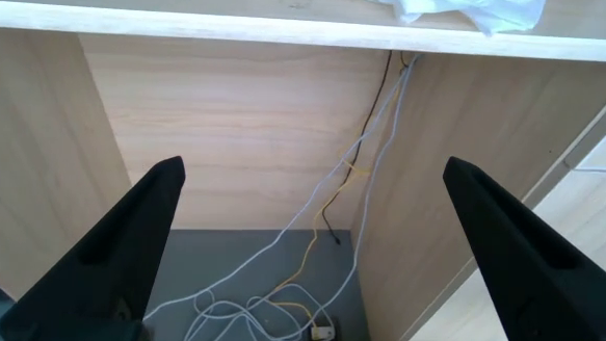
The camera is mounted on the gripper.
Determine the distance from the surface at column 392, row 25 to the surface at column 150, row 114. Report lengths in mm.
713 millimeters
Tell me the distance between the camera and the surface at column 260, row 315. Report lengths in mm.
996 millimeters
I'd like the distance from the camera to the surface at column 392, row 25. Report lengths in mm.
277 millimeters
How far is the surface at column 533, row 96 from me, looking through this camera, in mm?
455 millimeters
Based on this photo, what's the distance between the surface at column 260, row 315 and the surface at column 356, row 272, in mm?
333 millimeters
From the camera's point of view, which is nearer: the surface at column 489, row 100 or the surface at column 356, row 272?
The surface at column 489, row 100
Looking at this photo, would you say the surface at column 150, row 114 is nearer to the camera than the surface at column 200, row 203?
Yes
